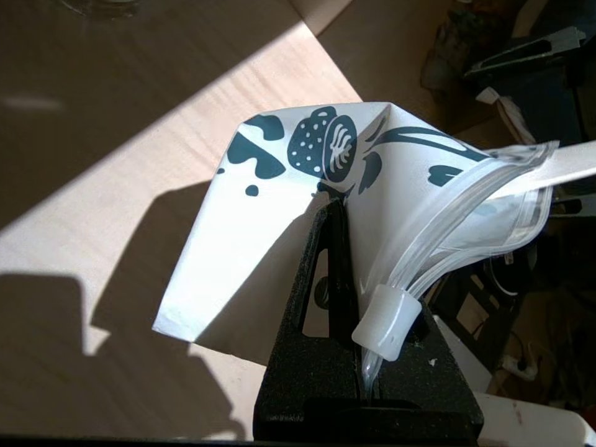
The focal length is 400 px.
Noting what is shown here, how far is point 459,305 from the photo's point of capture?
0.564 m

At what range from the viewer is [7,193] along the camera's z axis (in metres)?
0.208

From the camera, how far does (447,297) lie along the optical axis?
556mm

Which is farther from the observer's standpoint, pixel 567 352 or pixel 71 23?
pixel 567 352

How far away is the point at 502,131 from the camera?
1309mm

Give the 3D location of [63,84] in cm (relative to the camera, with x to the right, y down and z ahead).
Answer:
(-13.1, -7.8, 23.1)

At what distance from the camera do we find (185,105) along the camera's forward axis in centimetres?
26.6

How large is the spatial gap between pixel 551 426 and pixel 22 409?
35.5 cm

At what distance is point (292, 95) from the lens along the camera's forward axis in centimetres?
31.1

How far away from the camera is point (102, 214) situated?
229 millimetres

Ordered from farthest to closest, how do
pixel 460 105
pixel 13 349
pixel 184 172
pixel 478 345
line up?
1. pixel 460 105
2. pixel 478 345
3. pixel 184 172
4. pixel 13 349

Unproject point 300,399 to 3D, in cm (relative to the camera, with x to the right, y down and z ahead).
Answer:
(0.0, 3.0, 6.9)

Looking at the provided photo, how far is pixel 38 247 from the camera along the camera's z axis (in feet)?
0.691

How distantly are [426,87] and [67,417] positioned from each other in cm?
161.5

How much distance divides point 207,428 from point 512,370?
5.055 ft

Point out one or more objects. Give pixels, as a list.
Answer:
- bag (260, 248)

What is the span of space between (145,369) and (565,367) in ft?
6.250

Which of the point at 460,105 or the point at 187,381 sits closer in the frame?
the point at 187,381
